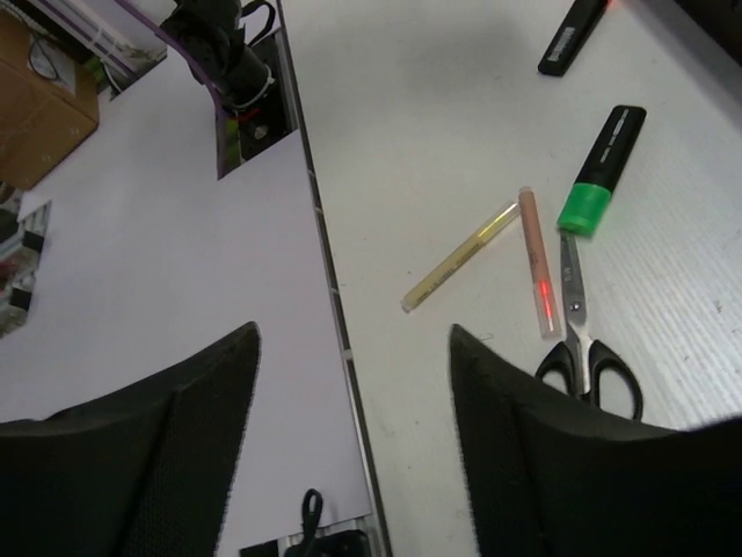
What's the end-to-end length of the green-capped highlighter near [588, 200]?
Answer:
10.6 cm.
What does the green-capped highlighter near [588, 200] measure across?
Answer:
2.5 cm.
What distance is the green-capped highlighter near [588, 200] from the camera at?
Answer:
31.7 cm.
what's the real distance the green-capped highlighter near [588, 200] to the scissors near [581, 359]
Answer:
11.2 cm.
